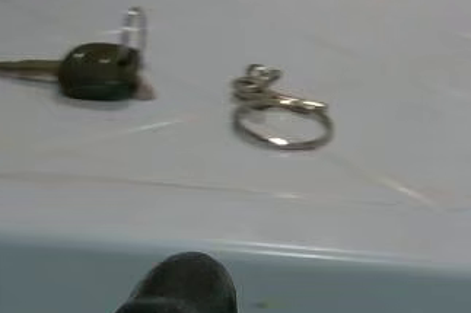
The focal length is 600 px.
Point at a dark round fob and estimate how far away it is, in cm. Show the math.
Position in the image: (99, 70)
Edge pixels: (57, 71), (137, 71)
Apparent size = 137 - 57 = 80 px
True size ≈ 3.2 cm
Distance from the camera = focal length × true size / apparent size = 600 × 3.2 / 80 = 24.0 cm
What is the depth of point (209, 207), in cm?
19.1
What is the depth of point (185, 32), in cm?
32.1
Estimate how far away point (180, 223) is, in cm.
18.2
